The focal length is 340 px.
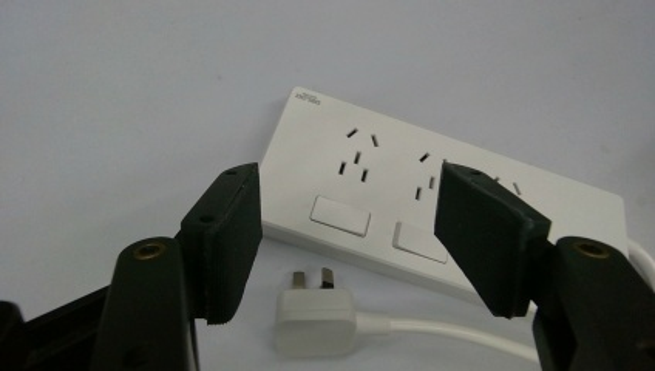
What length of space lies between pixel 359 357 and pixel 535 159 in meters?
0.180

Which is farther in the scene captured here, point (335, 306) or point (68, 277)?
point (68, 277)

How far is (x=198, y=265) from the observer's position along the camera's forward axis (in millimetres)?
73

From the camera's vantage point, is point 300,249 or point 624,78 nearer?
point 300,249

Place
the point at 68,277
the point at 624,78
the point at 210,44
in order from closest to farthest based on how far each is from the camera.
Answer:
the point at 68,277
the point at 210,44
the point at 624,78

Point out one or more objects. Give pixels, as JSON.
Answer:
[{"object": "strip", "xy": [433, 209]}]

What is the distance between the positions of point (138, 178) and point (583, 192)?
0.263 meters

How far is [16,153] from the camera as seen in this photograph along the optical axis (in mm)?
184

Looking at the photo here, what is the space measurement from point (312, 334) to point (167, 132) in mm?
145

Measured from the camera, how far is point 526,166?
202mm

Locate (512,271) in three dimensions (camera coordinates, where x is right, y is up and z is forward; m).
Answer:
(0.043, -0.020, 0.077)

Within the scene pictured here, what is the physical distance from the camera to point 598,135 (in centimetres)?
25.3

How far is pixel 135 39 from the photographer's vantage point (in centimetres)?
22.4

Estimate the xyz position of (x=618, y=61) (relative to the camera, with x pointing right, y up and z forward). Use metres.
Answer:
(0.251, 0.108, 0.287)

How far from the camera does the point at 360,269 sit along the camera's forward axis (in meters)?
0.189

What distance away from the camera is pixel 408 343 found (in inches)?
6.99

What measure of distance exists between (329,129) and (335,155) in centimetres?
1.7

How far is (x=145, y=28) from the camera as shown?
0.751 feet
